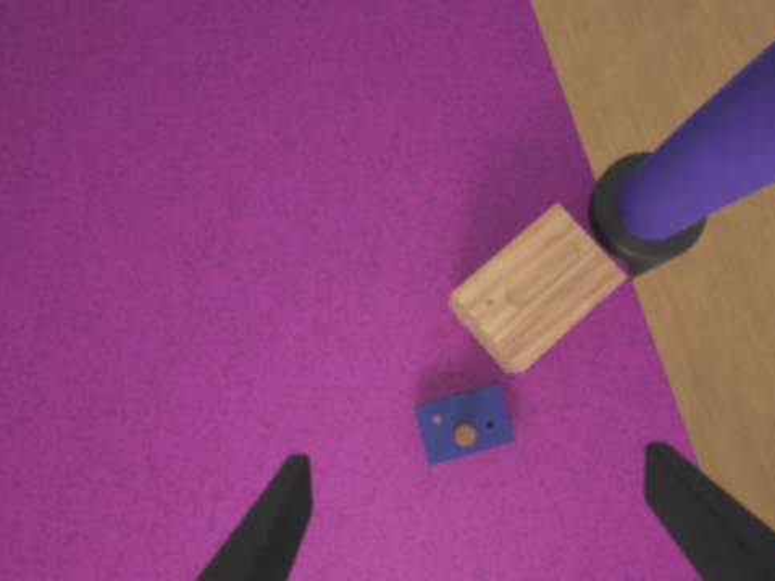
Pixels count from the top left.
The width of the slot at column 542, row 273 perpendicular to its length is 2 cm.
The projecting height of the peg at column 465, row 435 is 3 cm.
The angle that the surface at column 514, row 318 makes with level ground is 0°.
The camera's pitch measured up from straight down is 11°.
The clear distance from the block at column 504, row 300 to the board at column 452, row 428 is 1 cm.
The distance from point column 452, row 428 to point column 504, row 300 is 10 cm.
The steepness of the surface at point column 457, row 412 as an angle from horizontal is 0°.
